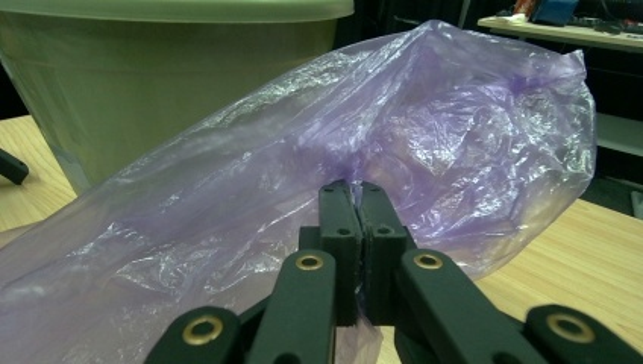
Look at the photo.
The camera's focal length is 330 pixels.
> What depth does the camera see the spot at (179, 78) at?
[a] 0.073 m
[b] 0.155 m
[b] 0.155 m
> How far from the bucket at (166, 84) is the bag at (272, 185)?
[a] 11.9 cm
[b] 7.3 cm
[b] 7.3 cm
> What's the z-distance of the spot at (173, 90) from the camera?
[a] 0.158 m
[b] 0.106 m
[a] 0.158 m
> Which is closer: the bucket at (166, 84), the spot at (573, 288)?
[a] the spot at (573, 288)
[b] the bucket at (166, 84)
[b] the bucket at (166, 84)
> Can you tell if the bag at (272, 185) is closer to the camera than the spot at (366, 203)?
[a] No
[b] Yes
[a] No
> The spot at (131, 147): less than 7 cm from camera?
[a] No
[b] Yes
[a] No
